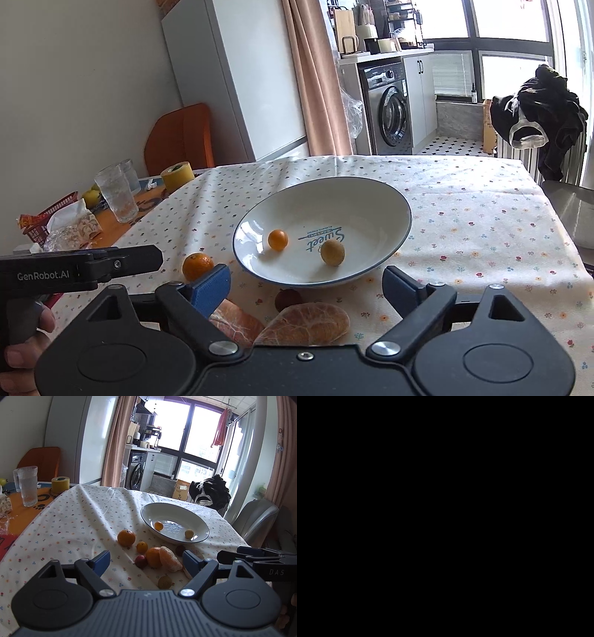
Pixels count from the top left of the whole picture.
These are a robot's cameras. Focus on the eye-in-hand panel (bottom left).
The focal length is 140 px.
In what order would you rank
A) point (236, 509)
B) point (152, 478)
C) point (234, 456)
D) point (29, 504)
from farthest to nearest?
point (152, 478) → point (234, 456) → point (236, 509) → point (29, 504)

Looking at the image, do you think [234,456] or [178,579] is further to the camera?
[234,456]

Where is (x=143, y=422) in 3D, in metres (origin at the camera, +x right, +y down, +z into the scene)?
(-0.073, -2.070, 2.425)

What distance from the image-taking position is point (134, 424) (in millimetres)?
1472

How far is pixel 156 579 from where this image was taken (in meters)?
0.241

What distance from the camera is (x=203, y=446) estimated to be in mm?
2363

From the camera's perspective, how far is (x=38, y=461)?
2.619 ft

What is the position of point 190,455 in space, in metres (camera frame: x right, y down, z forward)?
(0.915, -1.333, 2.539)

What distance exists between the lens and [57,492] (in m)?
0.453

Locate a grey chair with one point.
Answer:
(256, 518)

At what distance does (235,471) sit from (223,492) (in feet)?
1.728

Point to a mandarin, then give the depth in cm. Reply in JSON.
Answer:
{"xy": [126, 538], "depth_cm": 29.3}

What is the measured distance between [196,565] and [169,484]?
287.9cm

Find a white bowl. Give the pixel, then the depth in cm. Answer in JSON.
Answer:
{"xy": [199, 521], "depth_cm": 42.3}

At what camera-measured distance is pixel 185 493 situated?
2.498 meters

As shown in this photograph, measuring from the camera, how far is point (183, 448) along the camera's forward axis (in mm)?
2530

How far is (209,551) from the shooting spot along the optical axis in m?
0.349

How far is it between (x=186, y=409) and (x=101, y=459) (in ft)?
7.848

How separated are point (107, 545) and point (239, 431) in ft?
8.296

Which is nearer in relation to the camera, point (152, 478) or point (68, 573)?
point (68, 573)

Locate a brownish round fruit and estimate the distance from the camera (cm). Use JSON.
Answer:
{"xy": [165, 581], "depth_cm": 22.1}
